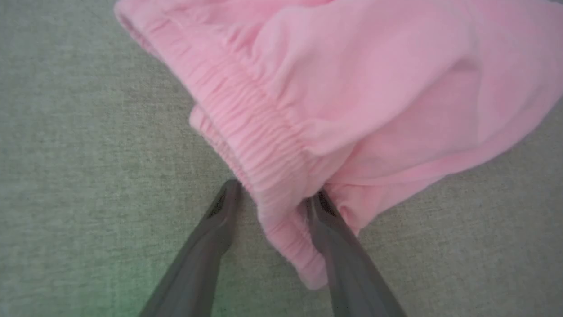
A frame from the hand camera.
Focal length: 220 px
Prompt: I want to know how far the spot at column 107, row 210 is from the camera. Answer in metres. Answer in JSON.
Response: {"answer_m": 0.081}

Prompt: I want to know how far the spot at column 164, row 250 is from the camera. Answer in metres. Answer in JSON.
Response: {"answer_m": 0.081}

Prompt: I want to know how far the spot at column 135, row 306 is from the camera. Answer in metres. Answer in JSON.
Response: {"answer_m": 0.076}

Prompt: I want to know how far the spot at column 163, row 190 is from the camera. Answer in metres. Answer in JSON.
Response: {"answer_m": 0.086}

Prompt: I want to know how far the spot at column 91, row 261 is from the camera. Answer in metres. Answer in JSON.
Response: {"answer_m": 0.076}

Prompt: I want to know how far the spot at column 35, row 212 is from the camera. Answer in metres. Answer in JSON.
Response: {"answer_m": 0.076}

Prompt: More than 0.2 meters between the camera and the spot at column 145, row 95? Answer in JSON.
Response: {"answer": false}

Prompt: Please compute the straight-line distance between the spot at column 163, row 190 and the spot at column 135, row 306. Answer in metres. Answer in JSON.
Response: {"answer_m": 0.041}

